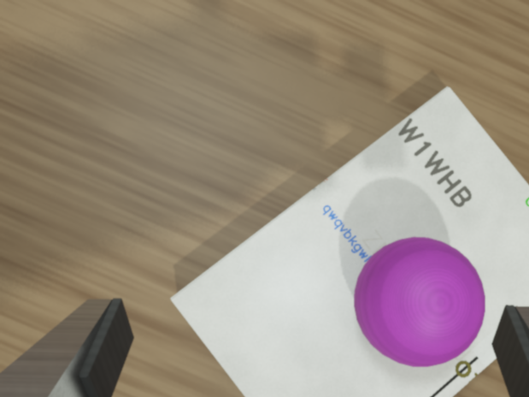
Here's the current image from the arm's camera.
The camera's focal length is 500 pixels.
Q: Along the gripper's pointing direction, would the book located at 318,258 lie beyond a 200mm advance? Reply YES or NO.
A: NO
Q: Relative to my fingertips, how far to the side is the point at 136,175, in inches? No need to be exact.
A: left 4in
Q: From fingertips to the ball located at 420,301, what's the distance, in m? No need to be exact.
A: 0.07m
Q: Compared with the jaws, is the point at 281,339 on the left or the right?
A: left
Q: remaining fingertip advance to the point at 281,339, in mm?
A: 67mm
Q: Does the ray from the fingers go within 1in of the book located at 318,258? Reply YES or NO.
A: NO
